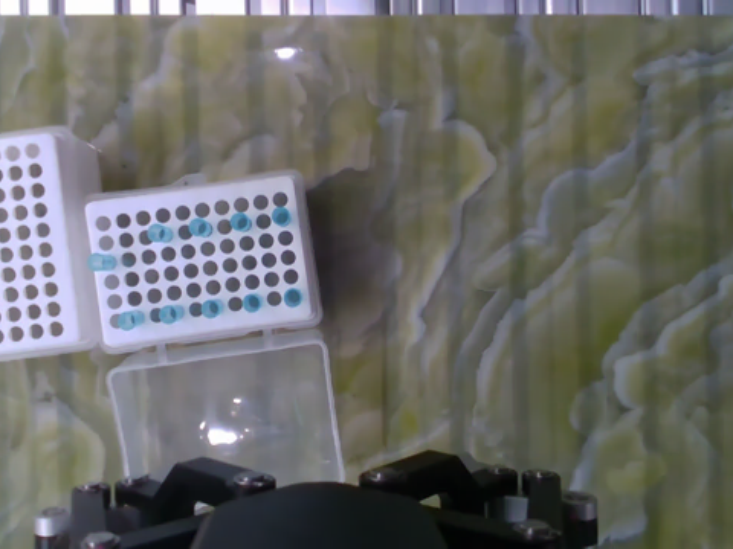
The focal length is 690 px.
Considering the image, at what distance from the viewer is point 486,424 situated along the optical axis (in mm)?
422

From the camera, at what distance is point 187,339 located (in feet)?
1.164

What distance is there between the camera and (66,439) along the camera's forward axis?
40.5 cm

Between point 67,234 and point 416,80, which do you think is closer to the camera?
point 67,234

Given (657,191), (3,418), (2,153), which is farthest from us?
(657,191)

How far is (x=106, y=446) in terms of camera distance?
40.6cm

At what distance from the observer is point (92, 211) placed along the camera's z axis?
0.351m

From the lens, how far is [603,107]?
42.7cm

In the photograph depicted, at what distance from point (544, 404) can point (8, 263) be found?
313 millimetres

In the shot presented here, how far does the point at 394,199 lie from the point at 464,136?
57 millimetres

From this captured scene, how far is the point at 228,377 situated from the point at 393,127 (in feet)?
0.592

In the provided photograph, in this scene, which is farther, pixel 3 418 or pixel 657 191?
pixel 657 191

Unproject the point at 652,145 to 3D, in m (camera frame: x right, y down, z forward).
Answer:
(0.173, -0.078, 0.429)

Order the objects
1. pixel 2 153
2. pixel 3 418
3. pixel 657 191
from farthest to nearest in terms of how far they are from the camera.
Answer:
1. pixel 657 191
2. pixel 3 418
3. pixel 2 153

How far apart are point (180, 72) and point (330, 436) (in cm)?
23.7

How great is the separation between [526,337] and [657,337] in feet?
0.260

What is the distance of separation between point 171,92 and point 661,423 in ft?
1.168

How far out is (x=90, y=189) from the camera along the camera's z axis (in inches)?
15.07

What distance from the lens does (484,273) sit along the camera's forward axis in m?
0.421

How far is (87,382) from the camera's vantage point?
1.330 feet

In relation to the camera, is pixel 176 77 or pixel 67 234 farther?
pixel 176 77

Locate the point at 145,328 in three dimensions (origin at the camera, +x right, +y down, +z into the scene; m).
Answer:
(-0.114, 0.028, 0.351)

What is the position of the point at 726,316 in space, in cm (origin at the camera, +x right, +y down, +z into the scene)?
(21.7, 2.5, 43.1)
